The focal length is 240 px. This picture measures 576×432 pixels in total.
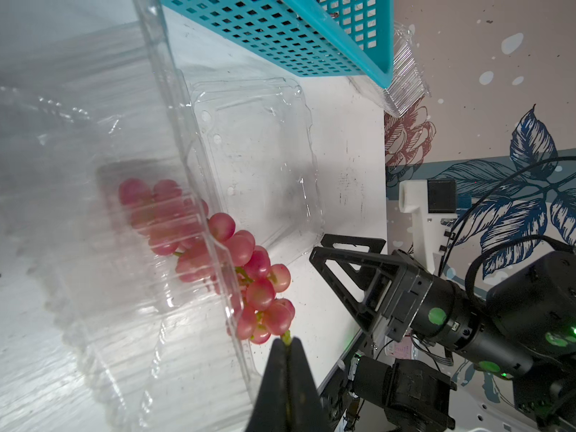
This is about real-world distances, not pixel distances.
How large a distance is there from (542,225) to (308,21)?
0.595m

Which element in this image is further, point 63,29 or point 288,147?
point 288,147

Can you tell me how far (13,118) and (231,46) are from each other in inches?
6.71

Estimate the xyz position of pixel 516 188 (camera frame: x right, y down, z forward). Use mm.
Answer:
(459, -52, 492)

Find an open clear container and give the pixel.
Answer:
(258,157)

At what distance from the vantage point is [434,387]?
0.360 meters

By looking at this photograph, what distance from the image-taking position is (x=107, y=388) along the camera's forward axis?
15.7 centimetres

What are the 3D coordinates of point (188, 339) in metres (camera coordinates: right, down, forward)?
(-0.082, 0.094, 0.200)

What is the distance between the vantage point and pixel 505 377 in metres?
0.224

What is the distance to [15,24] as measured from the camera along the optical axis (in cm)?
11.9

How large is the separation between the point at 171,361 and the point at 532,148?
666mm

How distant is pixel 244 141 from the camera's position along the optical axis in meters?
0.240

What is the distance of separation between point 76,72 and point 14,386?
0.162 m

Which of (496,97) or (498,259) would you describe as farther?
(498,259)

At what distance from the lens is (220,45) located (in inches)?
8.48

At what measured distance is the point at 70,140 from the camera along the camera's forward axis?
0.449 ft

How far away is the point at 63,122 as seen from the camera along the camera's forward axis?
13.4 centimetres
